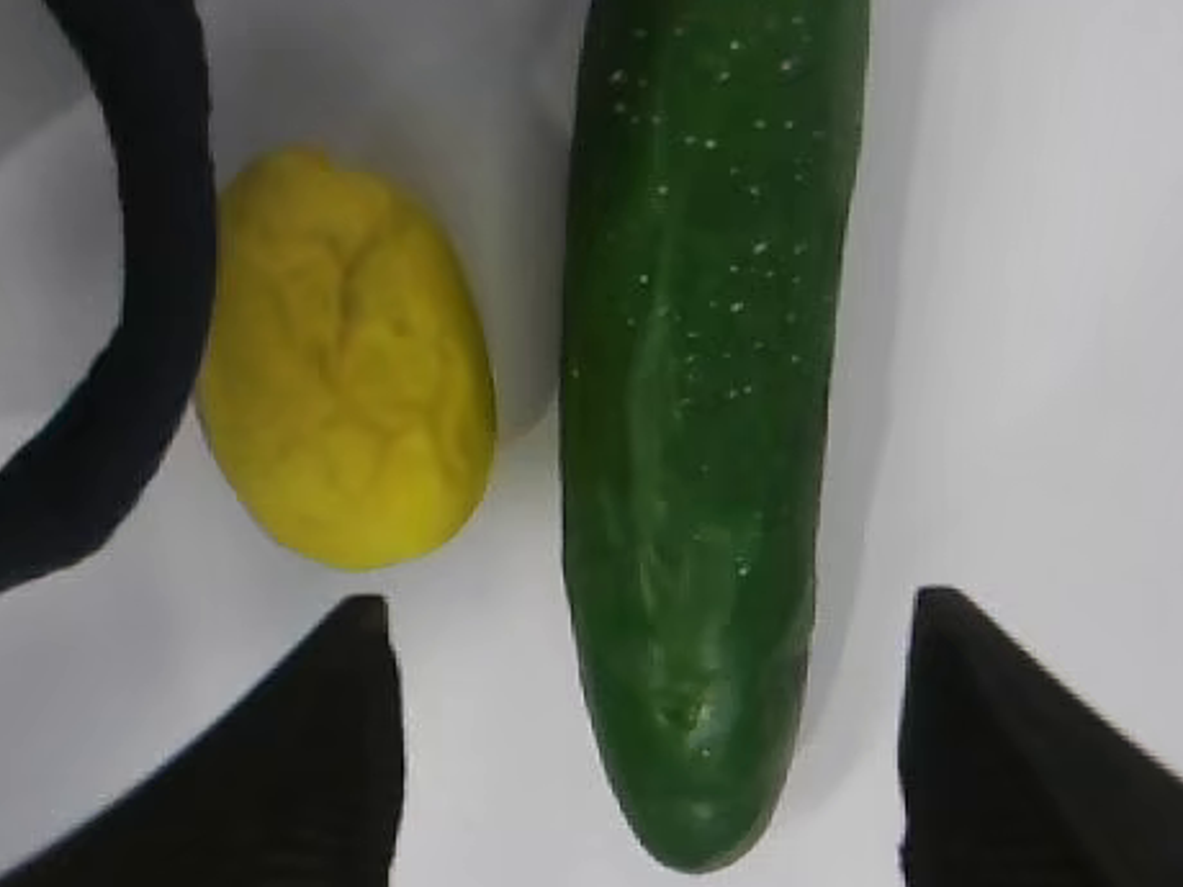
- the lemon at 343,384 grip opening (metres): 0.051
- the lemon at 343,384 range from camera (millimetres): 232
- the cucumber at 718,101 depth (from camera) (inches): 8.1
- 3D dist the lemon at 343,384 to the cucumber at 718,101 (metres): 0.086
